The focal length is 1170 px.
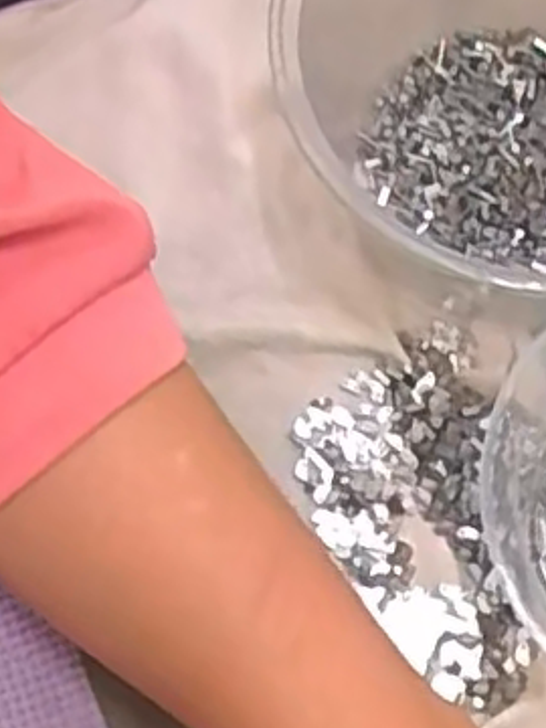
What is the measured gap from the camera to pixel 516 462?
1.094 feet

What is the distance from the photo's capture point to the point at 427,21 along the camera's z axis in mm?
383

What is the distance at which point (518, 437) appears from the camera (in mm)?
335

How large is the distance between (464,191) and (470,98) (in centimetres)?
3.0

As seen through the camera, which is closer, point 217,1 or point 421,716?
point 421,716

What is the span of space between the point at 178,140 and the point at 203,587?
0.570 ft

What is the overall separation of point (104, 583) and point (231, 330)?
113mm

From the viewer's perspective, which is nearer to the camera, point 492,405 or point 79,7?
point 492,405

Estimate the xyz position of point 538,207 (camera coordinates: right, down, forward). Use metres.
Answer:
(0.083, -0.048, 0.360)

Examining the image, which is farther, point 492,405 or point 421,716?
point 492,405

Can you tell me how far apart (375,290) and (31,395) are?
0.134 meters

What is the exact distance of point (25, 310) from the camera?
0.260m

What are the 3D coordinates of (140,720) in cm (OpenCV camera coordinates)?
(-3.7, 10.0, 32.3)

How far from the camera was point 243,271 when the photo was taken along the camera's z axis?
36.2 centimetres

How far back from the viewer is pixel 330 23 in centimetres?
37.7

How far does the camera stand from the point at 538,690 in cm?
30.9

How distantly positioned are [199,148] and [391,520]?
13.2 cm

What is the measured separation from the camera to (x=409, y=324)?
35.9 cm

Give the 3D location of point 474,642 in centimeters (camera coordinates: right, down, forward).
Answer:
(5.6, 7.7, 31.7)

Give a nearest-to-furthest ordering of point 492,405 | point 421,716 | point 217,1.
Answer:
point 421,716 < point 492,405 < point 217,1

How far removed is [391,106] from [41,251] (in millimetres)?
151

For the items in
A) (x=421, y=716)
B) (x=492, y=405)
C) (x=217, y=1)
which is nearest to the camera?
(x=421, y=716)

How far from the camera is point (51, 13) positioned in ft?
1.300
